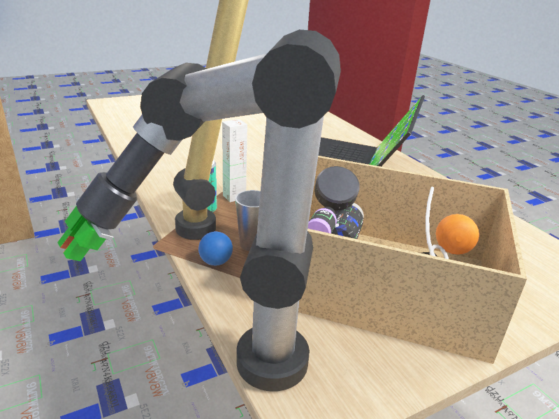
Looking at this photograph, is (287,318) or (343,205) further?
(343,205)

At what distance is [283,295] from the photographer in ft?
1.950

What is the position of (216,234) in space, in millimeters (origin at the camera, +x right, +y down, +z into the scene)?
(-122, 48, 905)

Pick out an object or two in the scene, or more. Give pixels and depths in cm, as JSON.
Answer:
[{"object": "ball", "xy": [215, 248], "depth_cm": 88.8}, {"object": "box", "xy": [234, 158], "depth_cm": 110.1}, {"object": "can", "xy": [337, 188], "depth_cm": 90.0}, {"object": "cup", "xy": [247, 216], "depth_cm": 92.7}]

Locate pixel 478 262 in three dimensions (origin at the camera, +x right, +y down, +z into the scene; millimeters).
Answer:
(417, 110, 980)

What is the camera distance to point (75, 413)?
1.399 m

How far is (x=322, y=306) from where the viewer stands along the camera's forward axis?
2.624 ft

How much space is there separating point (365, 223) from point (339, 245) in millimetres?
318

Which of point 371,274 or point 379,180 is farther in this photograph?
point 379,180

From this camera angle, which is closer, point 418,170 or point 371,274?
point 371,274

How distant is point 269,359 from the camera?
674mm

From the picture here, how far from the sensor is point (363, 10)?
2366 millimetres

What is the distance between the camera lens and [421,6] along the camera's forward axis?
207.9 cm

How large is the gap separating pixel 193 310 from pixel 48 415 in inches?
23.37

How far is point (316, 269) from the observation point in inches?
30.25

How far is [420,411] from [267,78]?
510mm

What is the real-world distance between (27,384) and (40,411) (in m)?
0.125

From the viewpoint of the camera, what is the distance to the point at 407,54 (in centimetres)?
216.7
